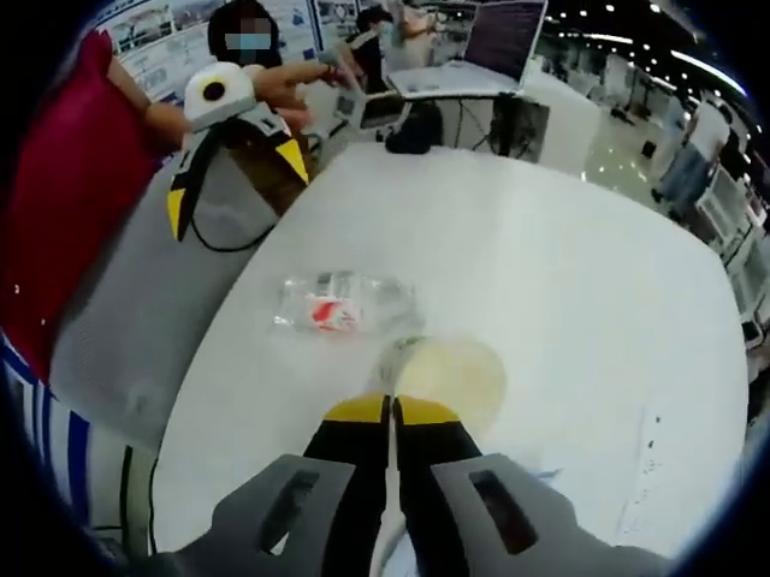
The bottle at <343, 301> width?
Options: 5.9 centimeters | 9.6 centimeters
5.9 centimeters
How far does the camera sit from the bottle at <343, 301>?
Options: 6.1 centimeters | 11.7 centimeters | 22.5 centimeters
22.5 centimeters
